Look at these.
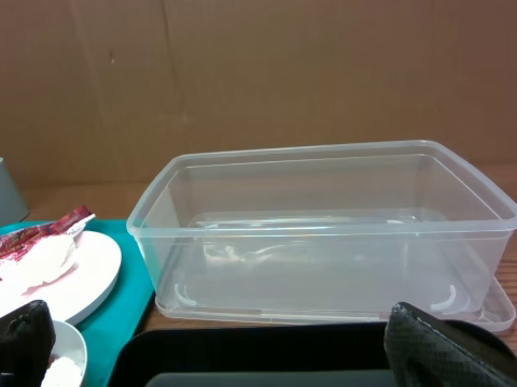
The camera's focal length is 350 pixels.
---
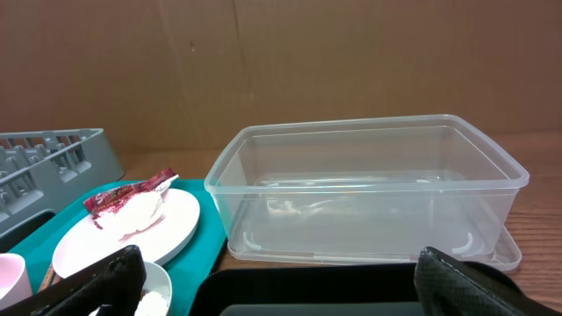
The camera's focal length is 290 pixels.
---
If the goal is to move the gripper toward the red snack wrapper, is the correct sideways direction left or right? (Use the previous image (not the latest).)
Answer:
left
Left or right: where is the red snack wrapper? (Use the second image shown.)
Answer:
left
